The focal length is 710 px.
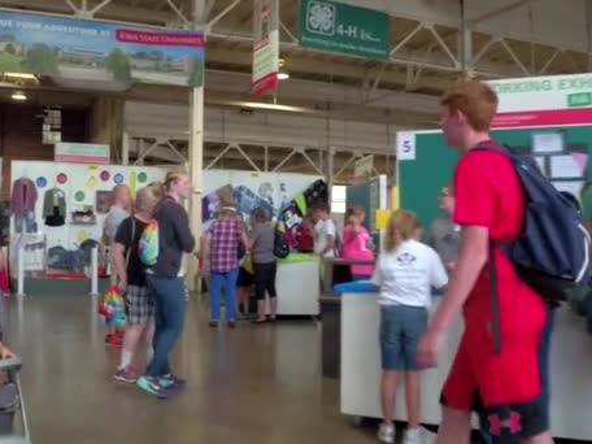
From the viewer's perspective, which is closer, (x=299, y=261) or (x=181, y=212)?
(x=181, y=212)

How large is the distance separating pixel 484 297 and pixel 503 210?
0.25 meters

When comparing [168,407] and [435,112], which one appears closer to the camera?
[168,407]

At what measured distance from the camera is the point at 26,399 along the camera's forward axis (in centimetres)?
448

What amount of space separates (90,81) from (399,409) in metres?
8.81

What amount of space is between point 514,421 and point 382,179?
6.34 meters

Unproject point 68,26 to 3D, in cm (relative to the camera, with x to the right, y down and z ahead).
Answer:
(-333, -285, 1031)

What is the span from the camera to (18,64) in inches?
397

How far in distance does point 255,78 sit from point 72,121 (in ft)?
44.5

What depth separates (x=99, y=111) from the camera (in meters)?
19.8

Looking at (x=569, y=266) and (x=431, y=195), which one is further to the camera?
(x=431, y=195)

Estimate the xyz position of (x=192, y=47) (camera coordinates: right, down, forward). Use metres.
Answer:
(-1.61, -2.73, 11.09)

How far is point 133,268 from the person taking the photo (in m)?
4.77

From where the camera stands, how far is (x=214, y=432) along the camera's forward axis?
382 centimetres

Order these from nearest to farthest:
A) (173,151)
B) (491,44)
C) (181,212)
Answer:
(181,212) < (491,44) < (173,151)

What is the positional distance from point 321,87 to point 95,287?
330 inches

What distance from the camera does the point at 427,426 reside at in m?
3.85

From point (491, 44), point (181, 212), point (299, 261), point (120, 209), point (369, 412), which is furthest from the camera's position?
point (491, 44)

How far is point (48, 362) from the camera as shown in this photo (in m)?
5.67

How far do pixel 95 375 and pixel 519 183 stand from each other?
13.2 ft

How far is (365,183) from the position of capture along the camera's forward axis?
9.23 m

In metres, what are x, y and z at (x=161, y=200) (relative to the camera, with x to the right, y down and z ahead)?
(-0.90, -0.14, 4.74)

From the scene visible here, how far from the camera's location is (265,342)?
699 centimetres
